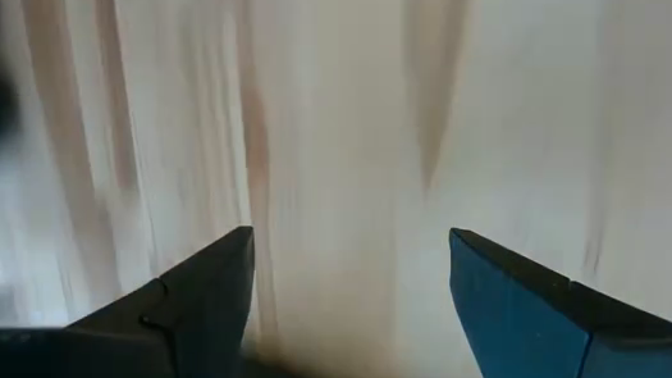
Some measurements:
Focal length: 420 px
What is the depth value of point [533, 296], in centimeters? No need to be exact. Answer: 7 cm or so.
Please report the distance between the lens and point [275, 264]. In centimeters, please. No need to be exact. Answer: It's roughly 25 cm from the lens.
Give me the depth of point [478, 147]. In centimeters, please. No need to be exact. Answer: It's about 20 cm away.
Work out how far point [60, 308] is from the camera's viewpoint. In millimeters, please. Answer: It's roughly 334 mm from the lens.
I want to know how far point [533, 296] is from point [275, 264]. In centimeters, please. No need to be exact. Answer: About 20 cm, straight-line.
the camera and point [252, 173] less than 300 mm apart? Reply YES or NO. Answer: YES
